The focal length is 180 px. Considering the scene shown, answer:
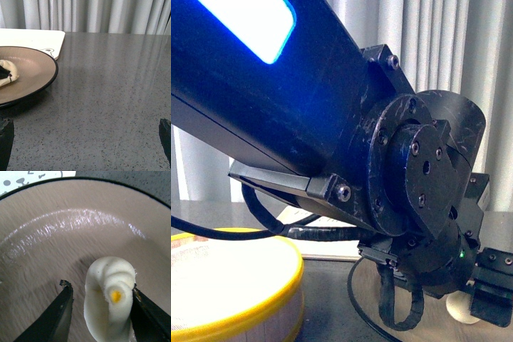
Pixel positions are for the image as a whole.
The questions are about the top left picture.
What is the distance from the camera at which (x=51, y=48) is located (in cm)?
52.6

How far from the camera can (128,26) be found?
0.746 metres

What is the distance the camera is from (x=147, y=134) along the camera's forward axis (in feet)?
0.848

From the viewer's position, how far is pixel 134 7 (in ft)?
2.320

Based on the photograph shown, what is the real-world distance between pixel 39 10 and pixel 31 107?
504 mm

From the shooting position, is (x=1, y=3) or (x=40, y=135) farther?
(x=1, y=3)

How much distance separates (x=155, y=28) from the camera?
72.5cm

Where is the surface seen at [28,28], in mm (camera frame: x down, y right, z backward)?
(-229, -233, -705)

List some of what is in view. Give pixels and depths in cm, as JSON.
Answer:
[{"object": "cream tray", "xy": [23, 38], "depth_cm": 60.2}, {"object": "grey speckled table", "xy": [117, 86], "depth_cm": 36.8}, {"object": "plate", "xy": [34, 65], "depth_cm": 34.7}]

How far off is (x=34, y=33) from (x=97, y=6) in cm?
25.8

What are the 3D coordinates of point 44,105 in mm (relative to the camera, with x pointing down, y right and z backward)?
(34, -68, -294)

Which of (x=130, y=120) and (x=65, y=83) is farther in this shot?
(x=65, y=83)

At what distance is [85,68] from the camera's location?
431 millimetres

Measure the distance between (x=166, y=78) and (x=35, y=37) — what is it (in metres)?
0.431

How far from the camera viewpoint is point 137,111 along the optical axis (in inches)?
11.86

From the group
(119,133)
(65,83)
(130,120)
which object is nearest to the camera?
(119,133)

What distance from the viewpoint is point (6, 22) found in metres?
0.672
